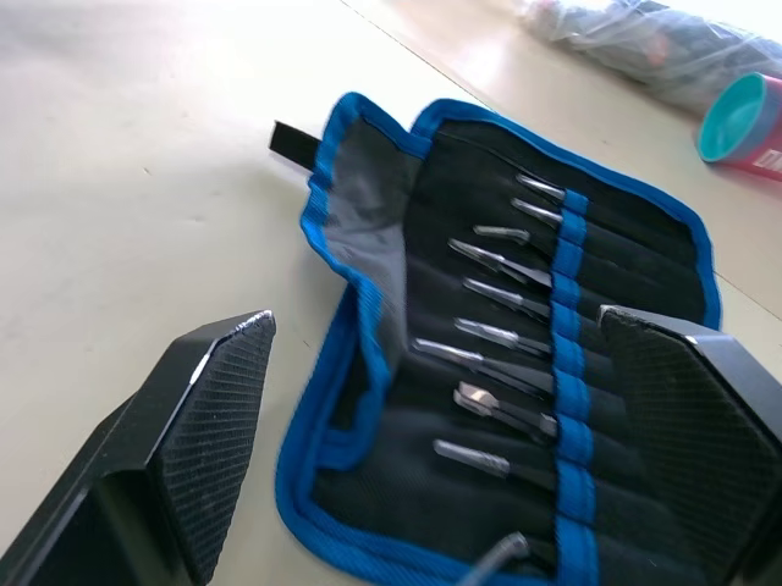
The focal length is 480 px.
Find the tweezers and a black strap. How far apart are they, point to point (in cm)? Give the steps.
Tweezers: at (495, 261), depth ≈ 20.6 cm
Black strap: at (291, 143), depth ≈ 22.1 cm
Offset across the image ≈ 10.6 cm
Depth offset = 22.1 - 20.6 = 1.5 cm
Straight-line distance = √(offset across the image² + depth offset²) = √(10.6² + 1.5²) = 10.7 cm
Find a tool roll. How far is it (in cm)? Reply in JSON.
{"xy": [457, 448], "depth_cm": 14.6}
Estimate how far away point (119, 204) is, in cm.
18.6
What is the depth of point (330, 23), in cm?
36.1
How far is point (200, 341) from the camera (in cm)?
7.4
